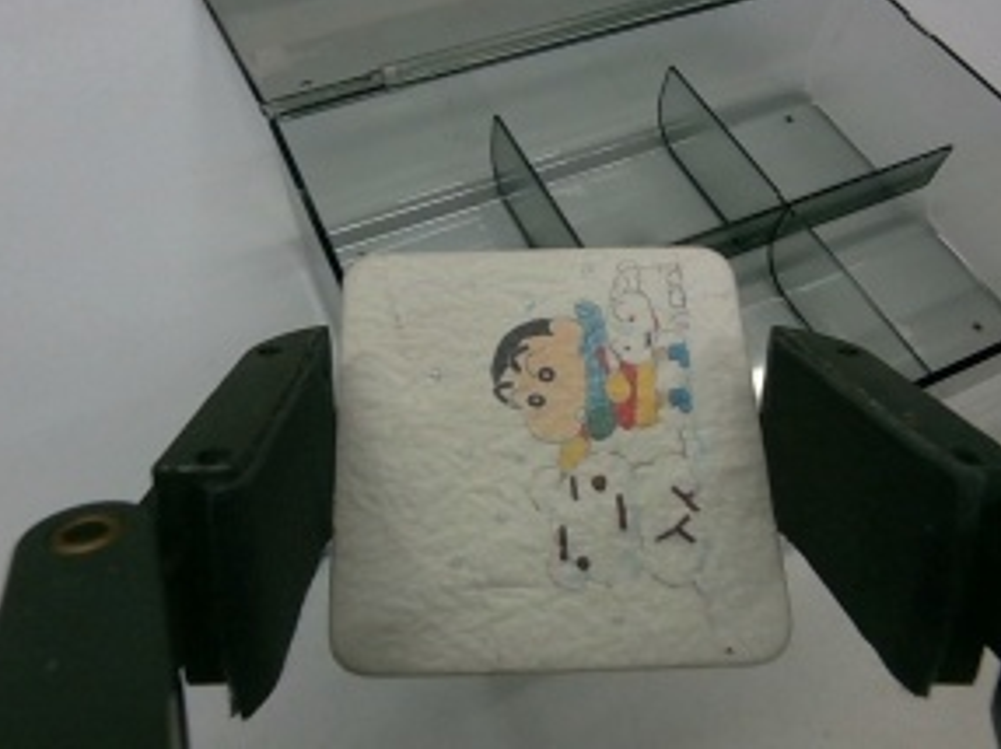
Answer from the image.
- How far should the jaws open to grab the cartoon tile at (554, 526)? Use mm. Use a full sentence.
- The width across the cartoon tile at (554, 526) works out to 52 mm.
- Find the depth of the cartoon tile at (554, 526). Use mm. Use a full sentence.
- The camera is separated from the cartoon tile at (554, 526) by 91 mm.
- Any idea how far the box at (561, 75) is from the cartoon tile at (554, 526)? Use mm. Use a full sentence.
- A string stretched from the box at (561, 75) to the cartoon tile at (554, 526) would measure 165 mm.
